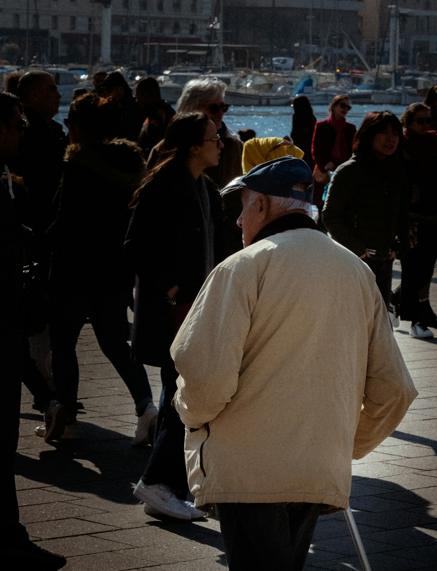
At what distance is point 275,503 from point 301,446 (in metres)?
0.18

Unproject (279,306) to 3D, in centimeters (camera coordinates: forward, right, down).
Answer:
(509, 16, 5)

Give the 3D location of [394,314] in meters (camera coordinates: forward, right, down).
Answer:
(16.31, 1.46, 0.24)

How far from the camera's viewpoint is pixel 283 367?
5124 millimetres

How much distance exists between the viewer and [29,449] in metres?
10.2

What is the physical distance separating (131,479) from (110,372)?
423cm

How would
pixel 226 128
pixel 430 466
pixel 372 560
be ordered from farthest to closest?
1. pixel 226 128
2. pixel 430 466
3. pixel 372 560

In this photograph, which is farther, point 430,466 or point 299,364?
point 430,466

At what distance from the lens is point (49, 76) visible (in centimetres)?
1246

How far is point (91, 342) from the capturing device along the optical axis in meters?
15.5

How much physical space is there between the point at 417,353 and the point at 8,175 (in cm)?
652

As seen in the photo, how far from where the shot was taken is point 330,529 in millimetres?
8194

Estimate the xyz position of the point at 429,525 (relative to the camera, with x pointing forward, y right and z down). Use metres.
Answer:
(8.23, 0.89, 1.01)

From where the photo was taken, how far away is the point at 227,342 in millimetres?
5009

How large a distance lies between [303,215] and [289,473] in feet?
2.54

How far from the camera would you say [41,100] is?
12004 millimetres

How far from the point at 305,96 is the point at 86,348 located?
1242 centimetres

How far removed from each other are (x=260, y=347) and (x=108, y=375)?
8.19 meters

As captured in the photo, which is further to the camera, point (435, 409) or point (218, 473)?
point (435, 409)

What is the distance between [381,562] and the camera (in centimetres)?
746

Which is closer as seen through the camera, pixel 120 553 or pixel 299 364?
pixel 299 364

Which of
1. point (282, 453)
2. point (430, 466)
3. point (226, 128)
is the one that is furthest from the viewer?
point (226, 128)

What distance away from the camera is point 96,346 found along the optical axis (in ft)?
49.6
